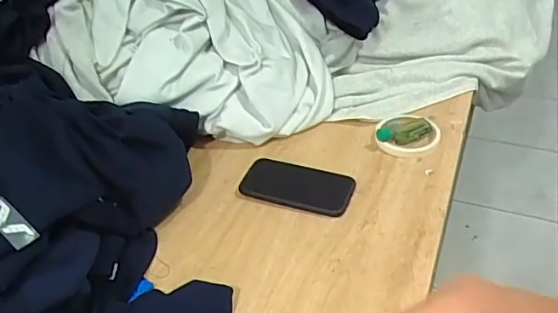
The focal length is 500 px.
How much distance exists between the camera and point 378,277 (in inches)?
22.60

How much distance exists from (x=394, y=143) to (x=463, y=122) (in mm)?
133

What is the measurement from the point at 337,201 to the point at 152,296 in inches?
10.45

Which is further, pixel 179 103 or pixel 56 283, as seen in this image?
pixel 179 103

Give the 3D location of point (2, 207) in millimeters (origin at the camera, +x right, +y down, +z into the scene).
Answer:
(-277, 51, 499)

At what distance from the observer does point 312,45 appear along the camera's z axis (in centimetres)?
87.5

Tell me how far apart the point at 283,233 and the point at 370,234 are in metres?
0.111

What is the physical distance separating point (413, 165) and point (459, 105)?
0.598ft

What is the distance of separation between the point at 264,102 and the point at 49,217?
0.365 meters

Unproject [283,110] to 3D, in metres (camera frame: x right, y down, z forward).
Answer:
(0.007, -0.073, 0.791)

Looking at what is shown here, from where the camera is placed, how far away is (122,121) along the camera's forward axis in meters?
0.676

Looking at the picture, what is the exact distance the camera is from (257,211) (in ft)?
2.241

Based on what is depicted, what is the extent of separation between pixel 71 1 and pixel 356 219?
0.565 meters

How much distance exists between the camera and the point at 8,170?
0.531 metres

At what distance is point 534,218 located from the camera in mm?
1731

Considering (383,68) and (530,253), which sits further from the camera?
(530,253)

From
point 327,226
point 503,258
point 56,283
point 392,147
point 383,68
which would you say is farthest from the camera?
point 503,258

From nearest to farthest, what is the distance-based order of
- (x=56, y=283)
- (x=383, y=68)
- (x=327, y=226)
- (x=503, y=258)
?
(x=56, y=283)
(x=327, y=226)
(x=383, y=68)
(x=503, y=258)

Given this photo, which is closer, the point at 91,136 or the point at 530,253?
the point at 91,136

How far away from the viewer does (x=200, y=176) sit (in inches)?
28.97

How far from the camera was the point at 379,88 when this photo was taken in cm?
86.7

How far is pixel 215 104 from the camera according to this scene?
784 mm

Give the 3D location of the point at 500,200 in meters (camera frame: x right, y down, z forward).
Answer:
(0.803, 0.159, 1.808)
